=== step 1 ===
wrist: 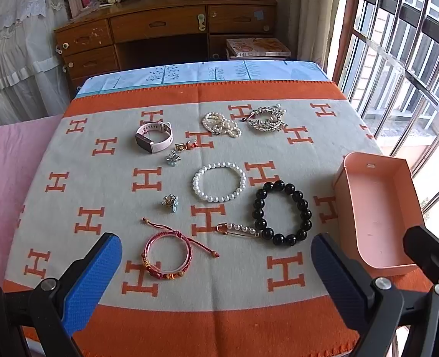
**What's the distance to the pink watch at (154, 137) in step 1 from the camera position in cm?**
41 cm

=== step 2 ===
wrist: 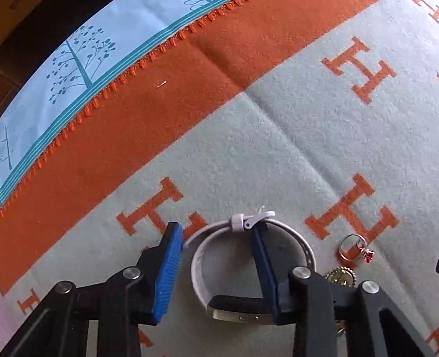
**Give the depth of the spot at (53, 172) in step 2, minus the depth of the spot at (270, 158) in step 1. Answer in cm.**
-21 cm

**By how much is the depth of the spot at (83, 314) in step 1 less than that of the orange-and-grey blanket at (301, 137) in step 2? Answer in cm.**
7 cm

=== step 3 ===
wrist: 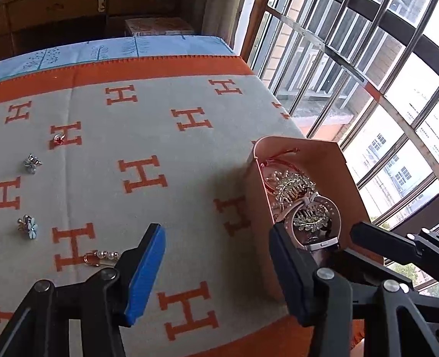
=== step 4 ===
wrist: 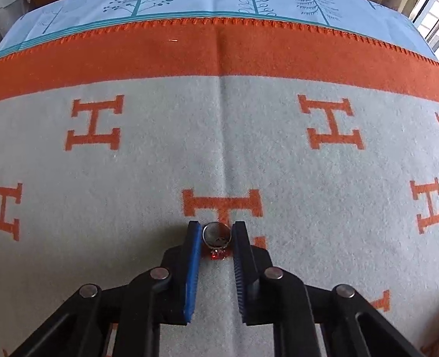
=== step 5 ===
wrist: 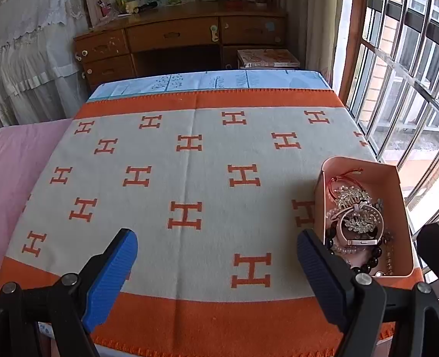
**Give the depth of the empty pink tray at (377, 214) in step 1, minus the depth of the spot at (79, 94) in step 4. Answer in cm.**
14 cm

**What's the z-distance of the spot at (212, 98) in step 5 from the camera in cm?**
52 cm

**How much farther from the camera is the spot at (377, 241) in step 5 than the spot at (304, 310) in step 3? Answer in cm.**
18 cm

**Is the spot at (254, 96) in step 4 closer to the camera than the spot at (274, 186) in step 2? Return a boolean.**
False

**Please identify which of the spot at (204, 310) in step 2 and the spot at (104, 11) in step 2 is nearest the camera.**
The spot at (204, 310) in step 2

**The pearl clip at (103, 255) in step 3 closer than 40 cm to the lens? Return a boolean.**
True

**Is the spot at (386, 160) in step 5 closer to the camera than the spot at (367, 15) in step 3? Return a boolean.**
False

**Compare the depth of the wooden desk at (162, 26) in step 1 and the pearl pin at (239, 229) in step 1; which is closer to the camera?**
The pearl pin

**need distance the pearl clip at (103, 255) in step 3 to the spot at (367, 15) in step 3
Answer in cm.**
75 cm

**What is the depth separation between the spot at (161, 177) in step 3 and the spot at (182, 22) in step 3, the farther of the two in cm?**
56 cm

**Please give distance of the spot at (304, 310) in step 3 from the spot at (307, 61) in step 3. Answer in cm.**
85 cm

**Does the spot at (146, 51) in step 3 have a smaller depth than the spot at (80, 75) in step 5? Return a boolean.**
True

